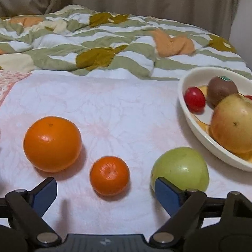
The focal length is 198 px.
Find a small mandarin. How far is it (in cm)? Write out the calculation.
Location: (109, 175)
Endpoints: (109, 155), (109, 197)
Apparent span = 197 - 155 = 42 px
True span ~ 3.8 cm
Distance = focal length * true span / apparent span = 198 * 3.8 / 42 = 17.9 cm
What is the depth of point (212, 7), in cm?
100.9
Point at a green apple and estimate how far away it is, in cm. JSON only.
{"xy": [180, 170], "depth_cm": 15.5}
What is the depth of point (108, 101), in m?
0.272
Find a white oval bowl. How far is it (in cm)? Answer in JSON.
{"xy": [231, 159], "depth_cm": 17.6}
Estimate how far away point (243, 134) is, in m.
0.176
